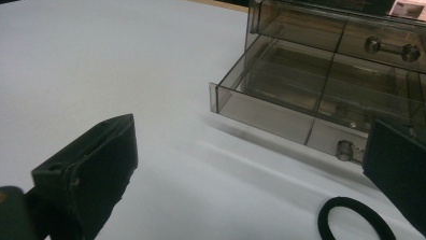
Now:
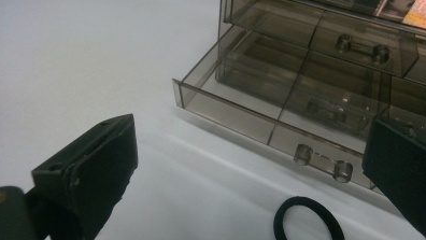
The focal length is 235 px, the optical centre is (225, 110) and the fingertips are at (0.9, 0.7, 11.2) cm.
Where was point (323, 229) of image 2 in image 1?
[370, 230]
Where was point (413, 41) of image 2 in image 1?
out of view
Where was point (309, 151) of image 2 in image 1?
[351, 146]
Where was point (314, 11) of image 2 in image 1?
[338, 17]
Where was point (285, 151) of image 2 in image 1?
[324, 150]
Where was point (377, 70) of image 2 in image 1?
[406, 69]
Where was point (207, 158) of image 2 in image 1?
[241, 163]
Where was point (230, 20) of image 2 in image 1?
[257, 31]
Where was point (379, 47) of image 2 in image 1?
[408, 46]
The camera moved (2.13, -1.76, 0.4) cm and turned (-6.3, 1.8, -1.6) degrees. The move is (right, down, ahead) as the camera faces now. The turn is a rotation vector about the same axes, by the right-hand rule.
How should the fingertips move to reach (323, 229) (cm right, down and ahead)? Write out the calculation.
Same point in image 1: (370, 230)
Lens distortion: small
Without the rotation = (370, 230) rotated by (6.3, -1.8, 1.6) degrees = (351, 201)
Parallax in x = 351 − 323 = 28 px
Pixels from centre = 351 − 225 = 126 px
Depth = (focal length × move right − pixels from centre × move ahead) ÷ parallax = (235 × 2.13 − 126 × 0.4) ÷ 28 = (500.55 − 50.4) ÷ 28 = 450.15 ÷ 28 = 16.1 cm
Right of the camera = (x − centre x) × depth ÷ focal length = (323 − 225) × 16.1 ÷ 235 = 6.7 cm
Down from the camera = (y − centre y) × depth ÷ focal length = (229 − 110) × 16.1 ÷ 235 = 8.2 cm
From the fingertips = (right, down, depth) − fingertips = (6.7, 8.2, 16.1) − (0.9, 0.7, 11.2) = (5.8, 7.5, 4.9) cm
Between the fingers? no
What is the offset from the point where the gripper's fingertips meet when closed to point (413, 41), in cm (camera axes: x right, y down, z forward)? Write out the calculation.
Same point in image 1: out of view, so can't triangulate
Depth ≈ 15.4 cm
Right of the camera ≈ 12.5 cm
Down from the camera ≈ -4.6 cm
From the fingertips = (right, down, depth) − fingertips = (12.5, -4.6, 15.4) − (0.9, 0.7, 11.2) = (11.6, -5.3, 4.2) cm
Between the fingers? no
